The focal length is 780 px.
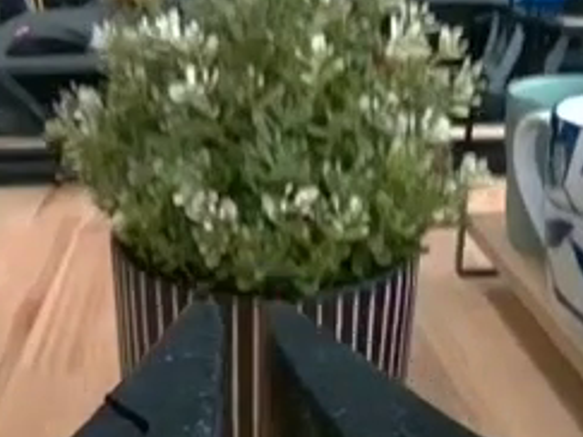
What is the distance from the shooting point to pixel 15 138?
2.636ft

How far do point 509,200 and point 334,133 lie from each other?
0.858 feet

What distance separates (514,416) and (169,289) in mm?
221

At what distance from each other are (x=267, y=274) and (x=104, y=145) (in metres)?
0.076

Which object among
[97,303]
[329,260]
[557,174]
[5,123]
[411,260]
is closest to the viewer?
[329,260]

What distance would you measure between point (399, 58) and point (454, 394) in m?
0.214

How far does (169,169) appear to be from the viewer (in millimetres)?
259

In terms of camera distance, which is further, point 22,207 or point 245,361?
point 22,207

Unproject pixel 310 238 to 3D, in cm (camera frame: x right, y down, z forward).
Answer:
(0.6, 0.7, 27.1)

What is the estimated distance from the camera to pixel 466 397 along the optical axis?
0.434 m

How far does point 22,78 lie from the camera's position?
895mm

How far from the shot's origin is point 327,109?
0.884 feet

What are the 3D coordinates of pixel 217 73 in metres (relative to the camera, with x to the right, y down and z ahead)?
(-0.026, -0.051, 0.270)

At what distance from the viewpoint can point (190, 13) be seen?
28.5 cm

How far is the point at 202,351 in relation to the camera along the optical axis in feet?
0.282

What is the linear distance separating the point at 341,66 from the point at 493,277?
1.144ft

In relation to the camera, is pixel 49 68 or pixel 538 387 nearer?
pixel 538 387

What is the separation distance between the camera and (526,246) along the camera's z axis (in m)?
0.499

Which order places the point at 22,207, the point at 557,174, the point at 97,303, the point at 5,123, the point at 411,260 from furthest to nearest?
the point at 5,123, the point at 22,207, the point at 97,303, the point at 557,174, the point at 411,260

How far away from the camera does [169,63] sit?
0.274m

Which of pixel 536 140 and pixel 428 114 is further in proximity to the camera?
pixel 536 140

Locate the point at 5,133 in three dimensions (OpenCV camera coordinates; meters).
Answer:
(-0.308, -0.092, 0.804)

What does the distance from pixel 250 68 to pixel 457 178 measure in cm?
8.5
